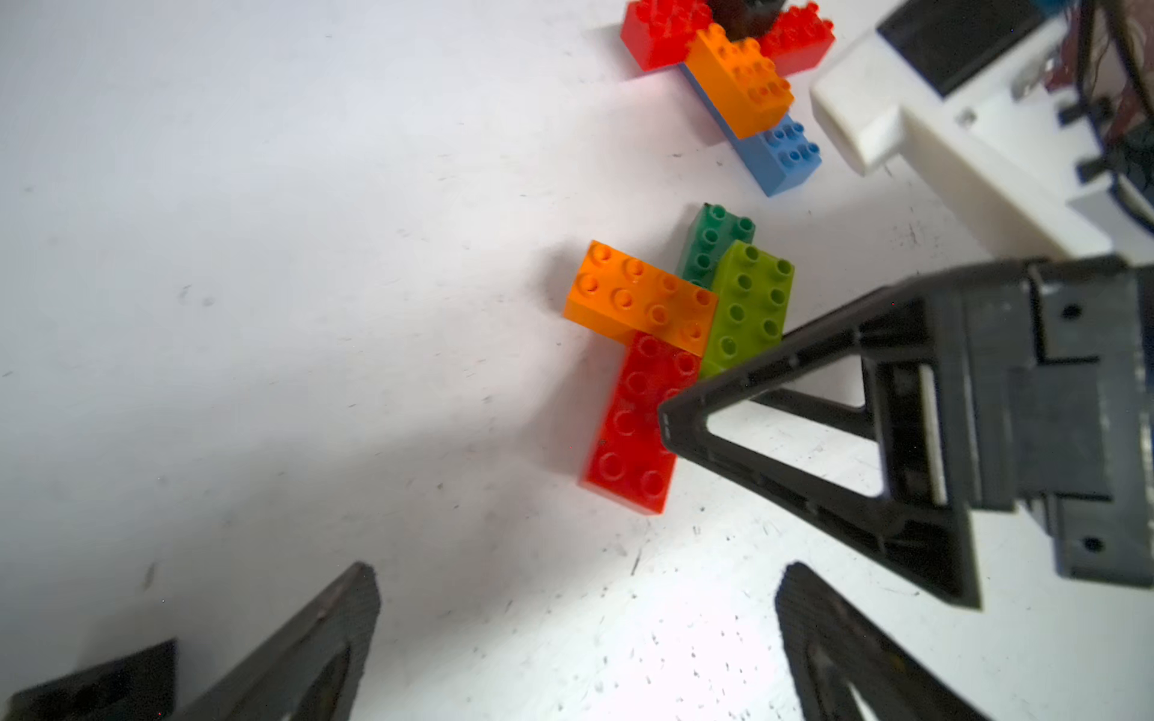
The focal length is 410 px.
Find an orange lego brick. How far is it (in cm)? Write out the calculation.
Position in the image: (627, 296)
Opposite edges: (576, 277), (708, 335)
Apparent size = sqrt((708 - 576)**2 + (335 - 277)**2) = 144 px
Real size ~ 6.2 cm
Depth = focal length * real size / apparent size = 410 * 6.2 / 144 = 17.7 cm
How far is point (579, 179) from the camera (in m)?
0.242
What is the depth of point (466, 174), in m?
0.231
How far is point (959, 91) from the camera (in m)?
0.109
